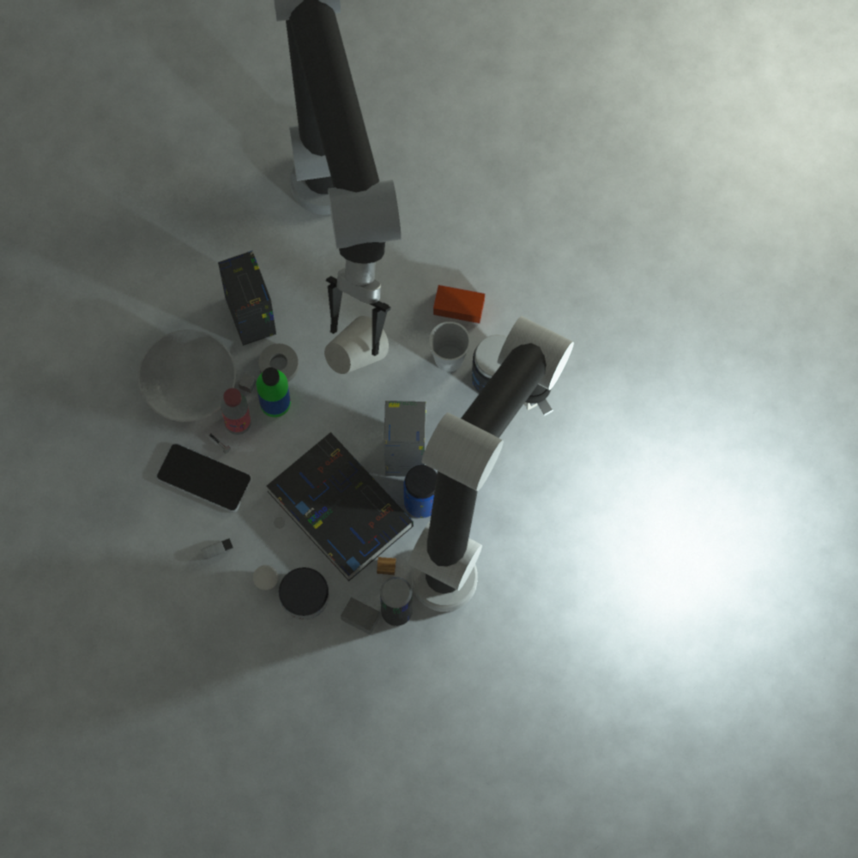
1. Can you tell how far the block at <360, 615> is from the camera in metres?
4.17 m
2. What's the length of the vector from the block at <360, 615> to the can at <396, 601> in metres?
0.12 m
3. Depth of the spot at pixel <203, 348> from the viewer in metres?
4.33 m
